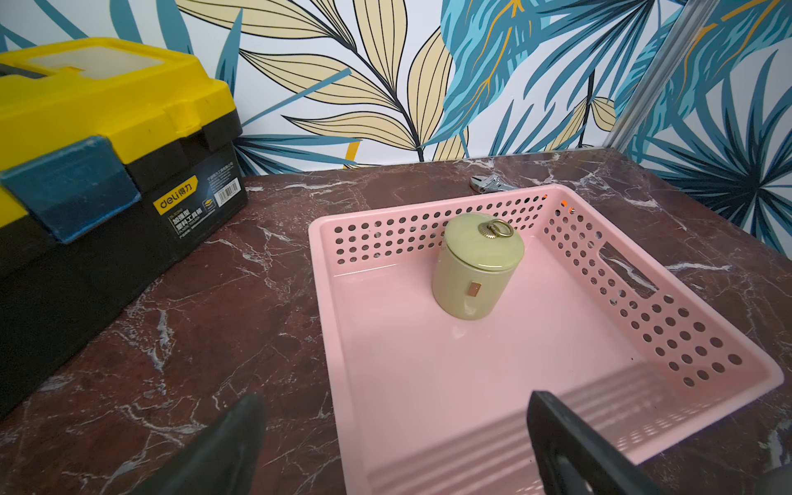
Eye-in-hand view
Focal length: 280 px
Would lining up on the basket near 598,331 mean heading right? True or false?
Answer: true
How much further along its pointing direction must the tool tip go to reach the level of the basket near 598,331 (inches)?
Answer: ~7 inches
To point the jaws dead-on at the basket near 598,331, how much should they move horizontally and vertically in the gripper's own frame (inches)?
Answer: right 9 inches; down 6 inches
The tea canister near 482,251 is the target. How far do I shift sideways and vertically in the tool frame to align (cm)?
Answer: right 8 centimeters; down 4 centimeters
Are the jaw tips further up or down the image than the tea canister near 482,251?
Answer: down
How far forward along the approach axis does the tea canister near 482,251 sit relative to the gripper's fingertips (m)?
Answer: ~0.17 meters
